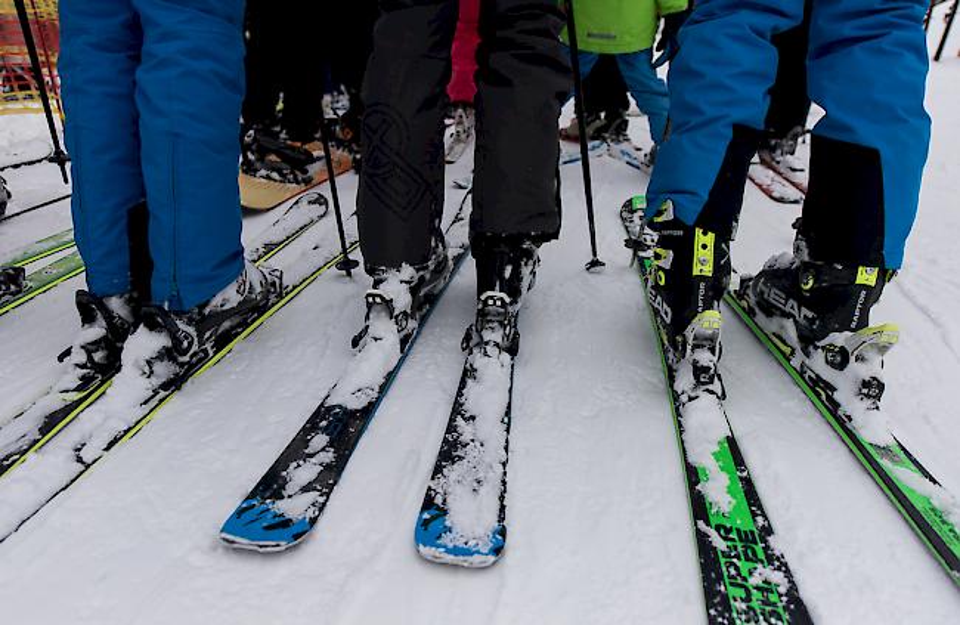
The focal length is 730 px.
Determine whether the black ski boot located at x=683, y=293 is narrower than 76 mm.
no
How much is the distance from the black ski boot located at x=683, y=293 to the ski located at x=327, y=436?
about 614 mm
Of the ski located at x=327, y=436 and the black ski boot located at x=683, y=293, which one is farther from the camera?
the black ski boot
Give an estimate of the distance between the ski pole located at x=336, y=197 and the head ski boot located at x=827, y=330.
about 989 mm
